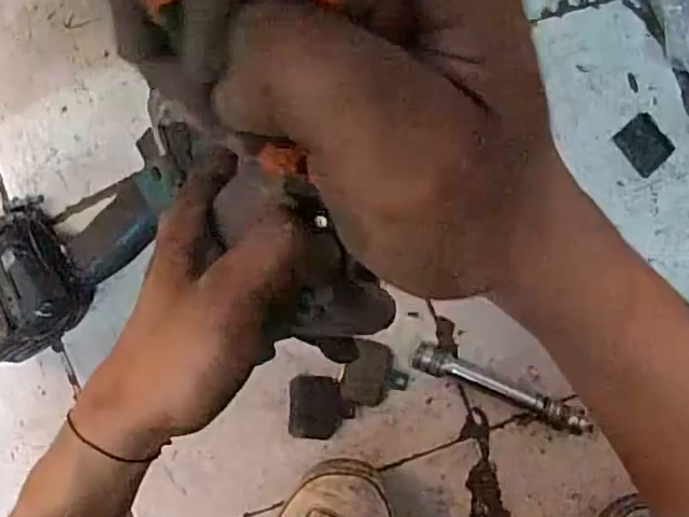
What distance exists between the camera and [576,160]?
52.0 cm

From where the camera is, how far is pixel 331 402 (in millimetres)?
514

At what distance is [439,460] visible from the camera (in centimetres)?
51.0

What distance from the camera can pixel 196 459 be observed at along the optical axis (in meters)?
0.52
